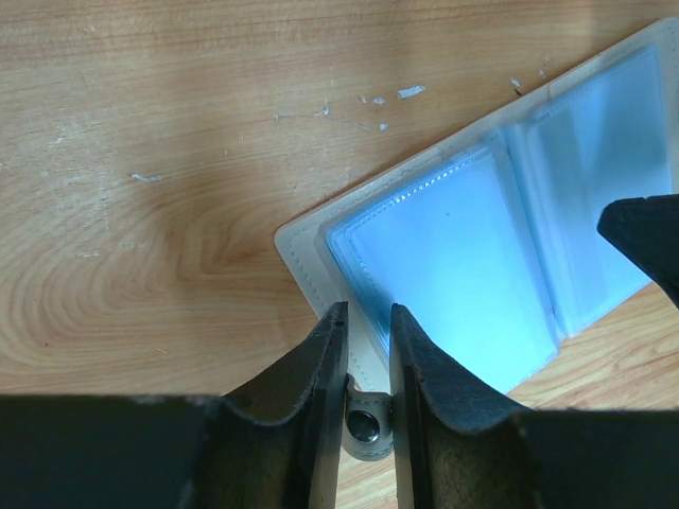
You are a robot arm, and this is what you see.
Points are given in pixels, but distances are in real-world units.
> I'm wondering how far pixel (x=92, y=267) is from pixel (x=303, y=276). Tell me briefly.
About 5.8 cm, straight-line.
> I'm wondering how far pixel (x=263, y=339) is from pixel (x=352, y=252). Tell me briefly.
About 4.0 cm, straight-line.
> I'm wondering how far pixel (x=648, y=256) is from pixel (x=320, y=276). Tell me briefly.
About 10.3 cm, straight-line.
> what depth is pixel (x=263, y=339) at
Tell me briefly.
14.9 cm from the camera.
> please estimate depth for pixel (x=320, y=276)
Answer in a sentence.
I'd estimate 14.7 cm.
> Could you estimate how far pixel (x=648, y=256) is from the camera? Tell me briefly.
13.6 cm.
